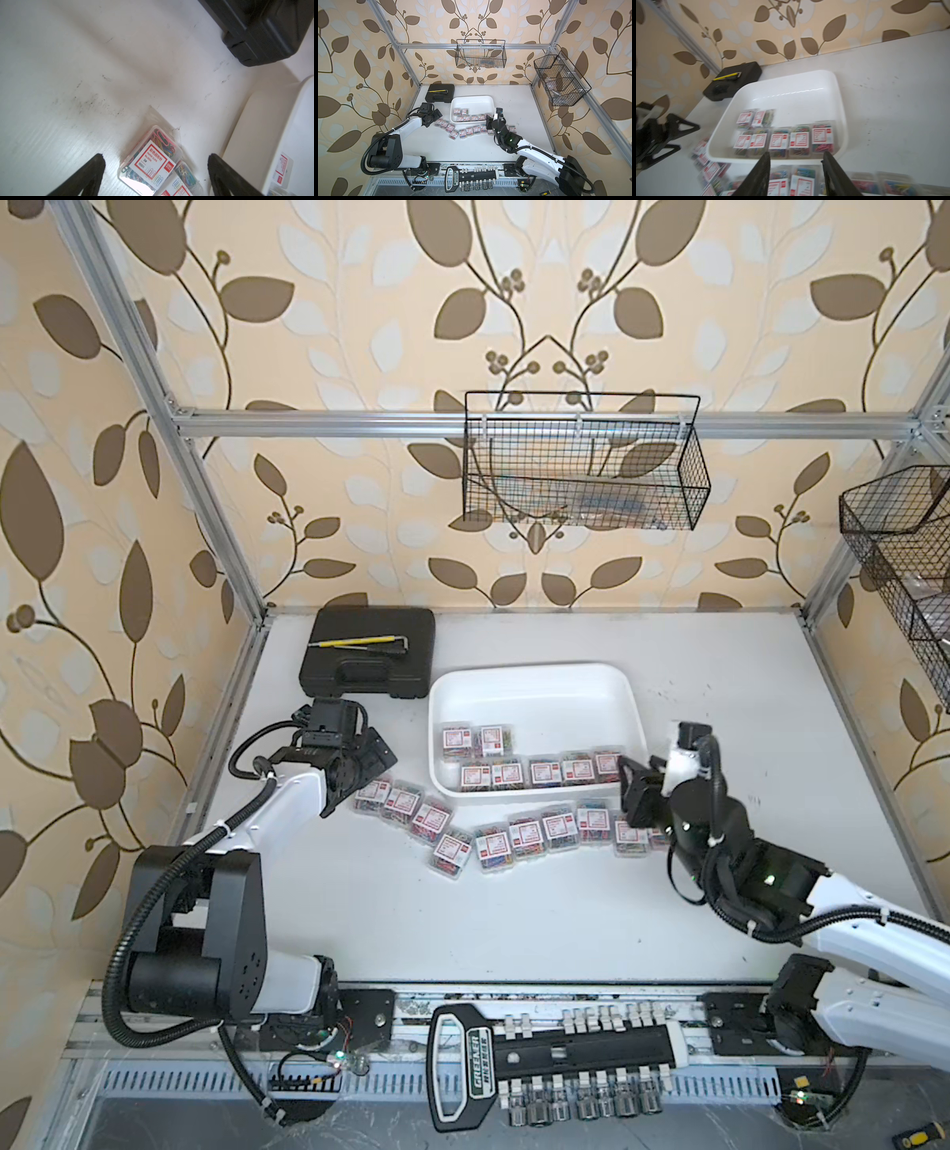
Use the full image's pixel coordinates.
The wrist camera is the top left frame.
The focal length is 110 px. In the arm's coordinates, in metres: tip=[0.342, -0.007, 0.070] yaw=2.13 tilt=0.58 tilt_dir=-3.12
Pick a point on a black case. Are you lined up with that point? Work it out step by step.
Black case: pixel (272, 25)
Going straight down, the gripper lands at: (148, 145)
Error right in the image ~ 0.137 m
Error up in the image ~ 0.130 m
Image right, in the arm's axes = (cos(yaw), sin(yaw)) = (cos(2.13), sin(2.13)) = (-0.531, 0.848)
Image up, in the arm's axes = (-sin(yaw), cos(yaw)) = (-0.848, -0.531)
Move = error right * image right + error up * image up = 0.137 * (-0.531, 0.848) + 0.130 * (-0.848, -0.531) = (-0.183, 0.047) m
Target = tip + move = (0.342, -0.007) + (-0.183, 0.047) = (0.159, 0.040) m
Distance to move = sqrt((-0.183)**2 + 0.047**2) = 0.189 m
Lined up (within 0.02 m)? 0.189 >= 0.02, so no
